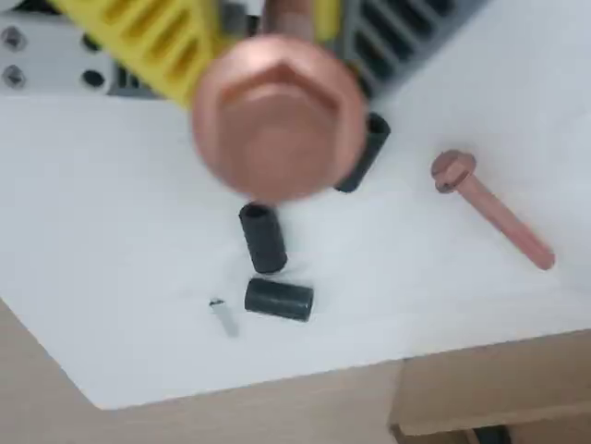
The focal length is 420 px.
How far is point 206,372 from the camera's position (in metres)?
0.31

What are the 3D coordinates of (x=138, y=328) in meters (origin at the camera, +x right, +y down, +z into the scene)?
(-0.105, 0.072, 0.282)

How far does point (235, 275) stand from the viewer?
0.25 metres

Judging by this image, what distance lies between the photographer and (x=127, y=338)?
28.8 cm

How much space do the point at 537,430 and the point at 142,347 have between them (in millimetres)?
278

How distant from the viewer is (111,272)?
25.4 cm

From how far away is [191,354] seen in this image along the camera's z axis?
0.30 metres

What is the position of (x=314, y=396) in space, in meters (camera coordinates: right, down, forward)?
(0.014, 0.128, 0.306)

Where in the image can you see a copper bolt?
(277, 117)

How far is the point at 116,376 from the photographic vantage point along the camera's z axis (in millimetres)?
313

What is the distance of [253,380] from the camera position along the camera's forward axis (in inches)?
12.30

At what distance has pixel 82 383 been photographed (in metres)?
0.32
